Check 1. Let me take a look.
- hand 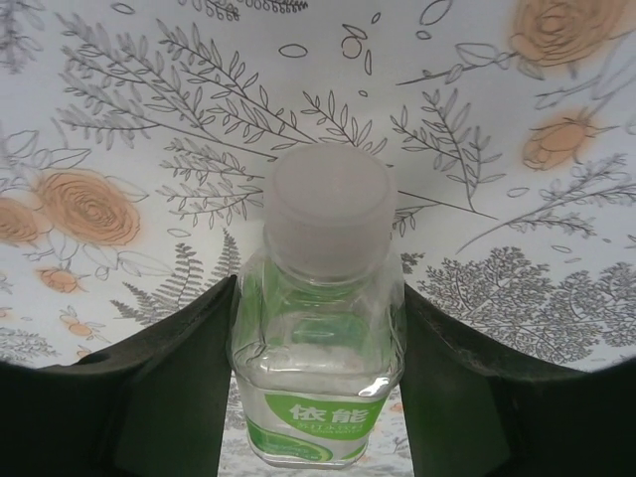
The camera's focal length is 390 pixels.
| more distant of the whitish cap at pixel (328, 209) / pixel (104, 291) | pixel (104, 291) |
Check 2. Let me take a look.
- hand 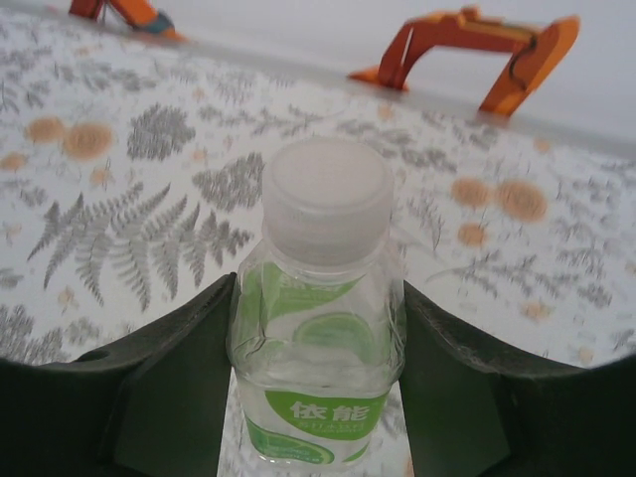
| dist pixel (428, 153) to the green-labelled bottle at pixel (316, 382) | 0.261 m |
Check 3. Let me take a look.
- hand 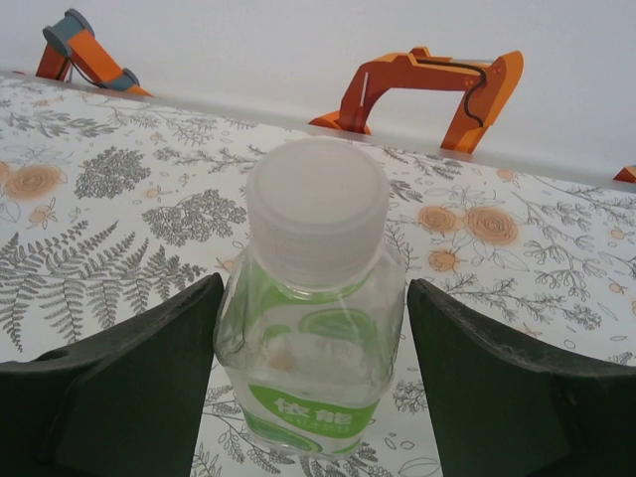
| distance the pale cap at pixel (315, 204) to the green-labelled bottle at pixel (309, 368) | 0.052 m |
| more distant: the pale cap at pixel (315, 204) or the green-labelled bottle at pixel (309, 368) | the green-labelled bottle |
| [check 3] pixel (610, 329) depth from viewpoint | 0.245 m |
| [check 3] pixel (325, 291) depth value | 0.101 m |
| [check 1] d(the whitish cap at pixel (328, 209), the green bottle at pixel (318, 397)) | 0.058 m |
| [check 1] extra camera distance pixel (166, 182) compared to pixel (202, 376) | 0.050 m |
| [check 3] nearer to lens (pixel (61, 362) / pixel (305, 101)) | pixel (61, 362) |
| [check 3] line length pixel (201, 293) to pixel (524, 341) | 0.092 m |
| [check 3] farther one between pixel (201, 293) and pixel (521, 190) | pixel (521, 190) |
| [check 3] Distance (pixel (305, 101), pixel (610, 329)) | 0.312 m |
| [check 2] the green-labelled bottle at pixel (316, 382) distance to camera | 0.116 m |
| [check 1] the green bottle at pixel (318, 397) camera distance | 0.121 m |
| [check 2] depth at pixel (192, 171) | 0.315 m |
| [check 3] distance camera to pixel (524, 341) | 0.087 m |
